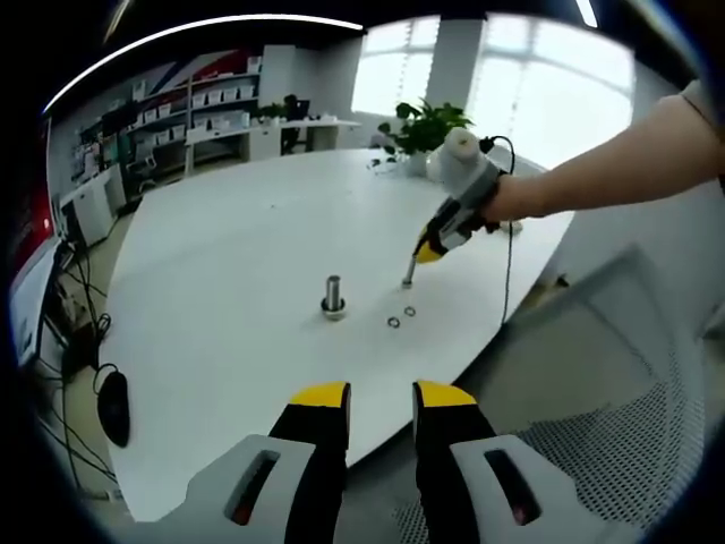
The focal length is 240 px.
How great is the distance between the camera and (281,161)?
3.155 ft

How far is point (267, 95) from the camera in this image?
3.502 metres

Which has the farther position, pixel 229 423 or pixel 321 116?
pixel 321 116

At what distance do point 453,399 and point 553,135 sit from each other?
8.839 ft

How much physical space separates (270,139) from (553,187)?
308.3 centimetres

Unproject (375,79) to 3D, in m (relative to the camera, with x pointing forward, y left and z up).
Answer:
(2.913, 0.037, 3.180)

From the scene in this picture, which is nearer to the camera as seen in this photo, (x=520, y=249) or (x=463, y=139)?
(x=463, y=139)

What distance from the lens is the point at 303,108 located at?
2.922 metres

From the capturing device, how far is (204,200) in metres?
0.598

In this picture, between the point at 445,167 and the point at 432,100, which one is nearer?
the point at 445,167

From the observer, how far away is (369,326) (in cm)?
34.0

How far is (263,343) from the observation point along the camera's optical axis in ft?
0.945

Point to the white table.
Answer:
(225, 285)

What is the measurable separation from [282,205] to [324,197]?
0.129m

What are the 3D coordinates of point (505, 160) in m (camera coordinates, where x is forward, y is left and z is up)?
(2.035, -1.334, 1.217)

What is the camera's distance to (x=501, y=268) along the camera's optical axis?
1.676ft

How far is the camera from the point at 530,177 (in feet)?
0.741

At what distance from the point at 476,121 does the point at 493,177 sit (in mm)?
2670
